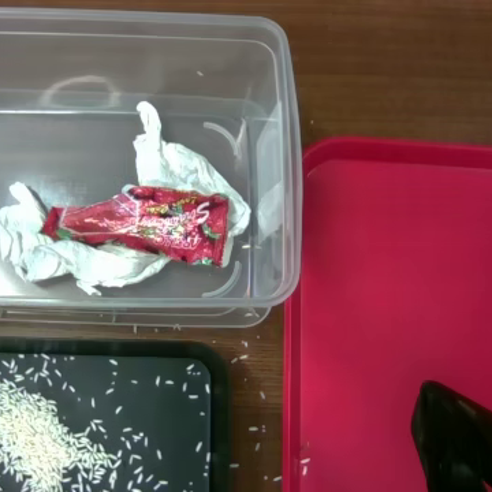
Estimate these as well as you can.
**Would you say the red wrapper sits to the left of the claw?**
Yes

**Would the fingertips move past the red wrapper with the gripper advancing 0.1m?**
No

